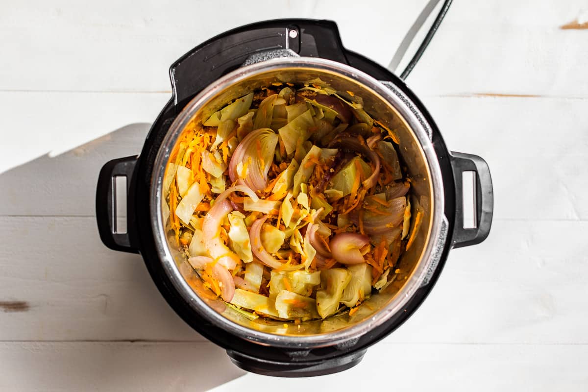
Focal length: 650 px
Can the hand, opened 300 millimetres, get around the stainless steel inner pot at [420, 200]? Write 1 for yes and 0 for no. 1
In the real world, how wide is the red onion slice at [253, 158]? 35 millimetres
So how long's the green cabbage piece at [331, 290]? 47 millimetres
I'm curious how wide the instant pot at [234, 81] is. 283 millimetres
